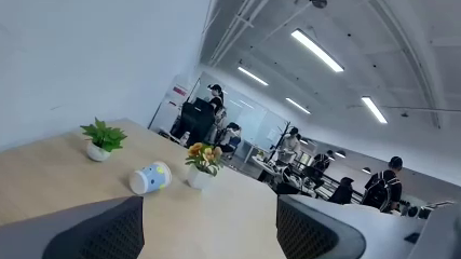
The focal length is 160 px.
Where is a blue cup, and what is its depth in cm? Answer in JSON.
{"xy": [150, 179], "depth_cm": 34.1}
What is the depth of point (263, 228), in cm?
45.6
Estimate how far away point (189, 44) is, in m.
2.057
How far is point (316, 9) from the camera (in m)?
2.481
